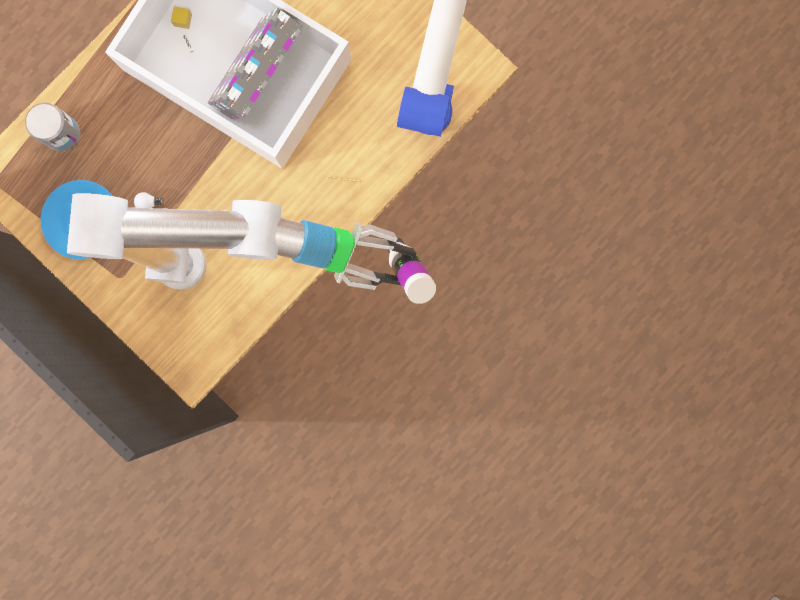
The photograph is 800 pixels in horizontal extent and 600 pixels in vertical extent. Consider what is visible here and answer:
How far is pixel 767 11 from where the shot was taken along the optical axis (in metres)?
3.004

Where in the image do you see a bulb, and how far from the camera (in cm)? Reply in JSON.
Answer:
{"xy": [147, 201], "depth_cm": 201.7}

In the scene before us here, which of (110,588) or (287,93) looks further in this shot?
(110,588)

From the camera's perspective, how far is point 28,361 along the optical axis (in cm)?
180.7

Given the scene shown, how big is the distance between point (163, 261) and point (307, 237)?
33.5 centimetres

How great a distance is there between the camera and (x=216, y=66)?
81.17 inches

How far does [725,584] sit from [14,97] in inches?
97.54

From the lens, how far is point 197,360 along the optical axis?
80.06 inches

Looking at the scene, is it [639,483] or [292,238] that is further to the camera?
[639,483]

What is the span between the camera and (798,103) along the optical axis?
298.8 cm

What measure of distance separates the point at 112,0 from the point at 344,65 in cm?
128.9

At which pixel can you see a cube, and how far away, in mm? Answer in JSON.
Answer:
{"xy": [181, 17], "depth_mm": 2036}

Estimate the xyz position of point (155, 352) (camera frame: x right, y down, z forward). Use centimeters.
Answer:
(-48.4, 10.4, 203.4)

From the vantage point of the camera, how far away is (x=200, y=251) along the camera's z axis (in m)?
2.014

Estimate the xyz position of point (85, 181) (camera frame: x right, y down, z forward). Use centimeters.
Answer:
(-62.3, -23.5, 203.5)

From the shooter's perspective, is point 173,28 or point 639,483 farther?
point 639,483

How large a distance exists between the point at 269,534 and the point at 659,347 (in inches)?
48.65

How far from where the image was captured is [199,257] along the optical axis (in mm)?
2010

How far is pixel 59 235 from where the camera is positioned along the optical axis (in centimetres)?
203.8
